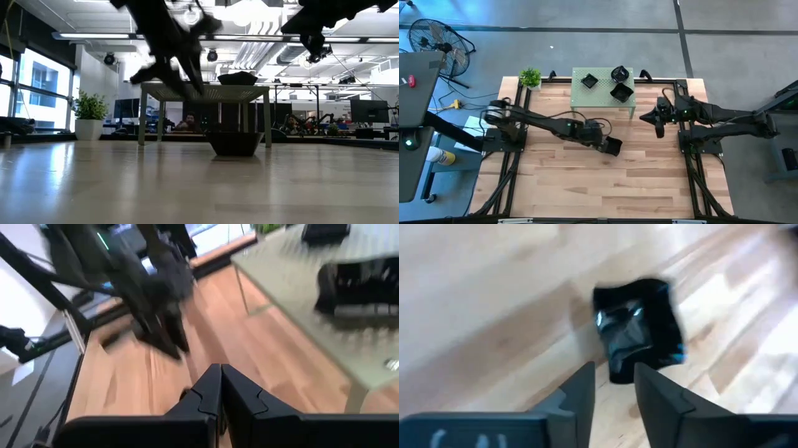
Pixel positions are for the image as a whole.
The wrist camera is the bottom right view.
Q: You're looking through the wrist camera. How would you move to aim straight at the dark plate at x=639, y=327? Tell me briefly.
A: Shift it 2 centimetres right and 0 centimetres up.
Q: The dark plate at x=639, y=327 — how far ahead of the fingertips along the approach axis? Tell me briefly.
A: 7 centimetres forward.
